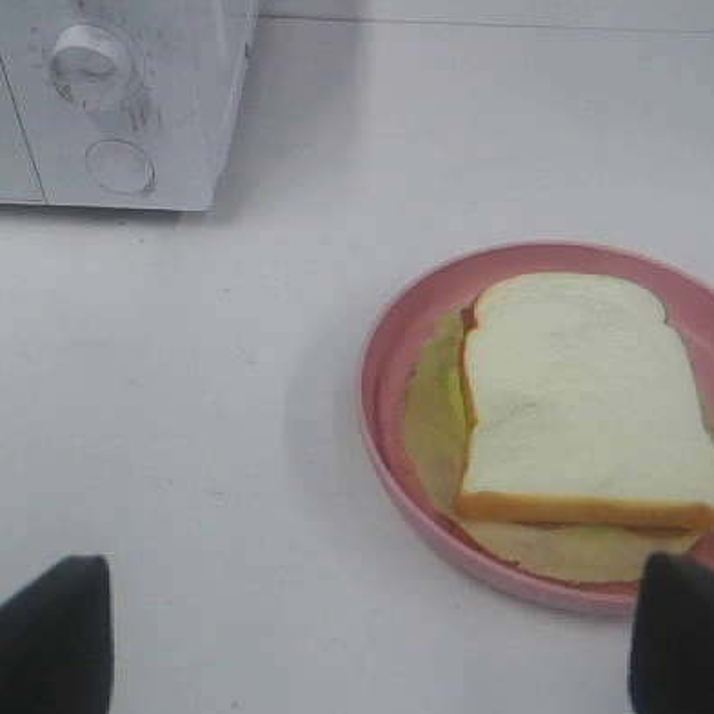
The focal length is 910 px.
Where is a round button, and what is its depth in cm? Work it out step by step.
Pixel: (119, 166)
Edges: (88, 167), (151, 167)
Size in pixels = 151 − 88 = 63 px
Physical size ≈ 3.5 cm
Depth = focal length × physical size / size in pixels = 910 × 3.5 / 63 = 50.6 cm
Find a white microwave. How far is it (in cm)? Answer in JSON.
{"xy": [22, 93], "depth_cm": 46.1}
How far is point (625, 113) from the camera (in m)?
0.626
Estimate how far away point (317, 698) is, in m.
0.361
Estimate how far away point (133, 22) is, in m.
0.429
